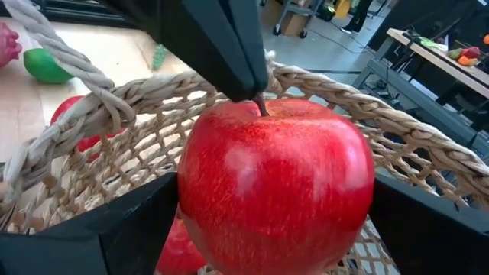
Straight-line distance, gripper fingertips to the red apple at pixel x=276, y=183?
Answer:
That's about 3.5 centimeters.
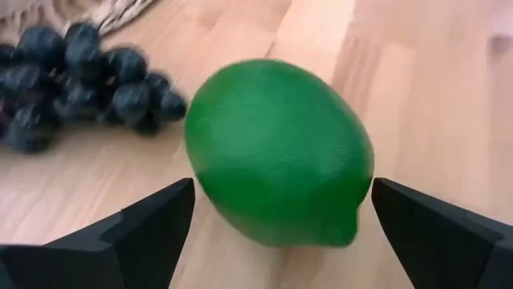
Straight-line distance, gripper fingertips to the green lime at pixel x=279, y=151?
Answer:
That's about 3.5 centimeters.
